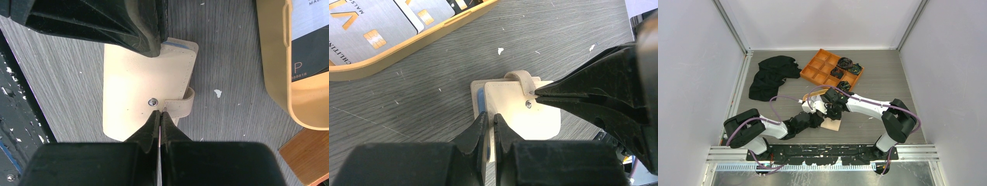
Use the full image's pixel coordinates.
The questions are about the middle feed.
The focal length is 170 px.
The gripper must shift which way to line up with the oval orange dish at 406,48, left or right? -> It's left for the oval orange dish at 406,48.
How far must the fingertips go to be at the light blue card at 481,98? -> approx 1.7 centimeters
